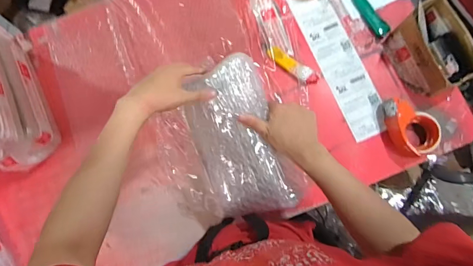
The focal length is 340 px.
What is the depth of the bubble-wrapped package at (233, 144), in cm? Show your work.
Opposite edges: (226, 56), (291, 208)
Real size parallel to the image plane ≈ 32.7 cm
Apparent size = √((291 − 226)² + (208 − 56)²) = 165 px
Depth = focal length × real size / apparent size = 340 × 32.7 / 165 = 67.4 cm
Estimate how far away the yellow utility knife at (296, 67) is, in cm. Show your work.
Opposite edges: (268, 50), (317, 82)
Real size parallel to the image plane ≈ 14.7 cm
Apparent size = √((317 − 268)² + (82 − 50)²) = 59 px
Depth = focal length × real size / apparent size = 340 × 14.7 / 59 = 84.7 cm
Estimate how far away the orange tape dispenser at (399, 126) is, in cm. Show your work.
Opposite edges: (385, 126), (440, 126)
Real size parallel to the image plane ≈ 13.0 cm
Apparent size = 440 − 385 = 55 px
Depth = focal length × real size / apparent size = 340 × 13.0 / 55 = 80.4 cm
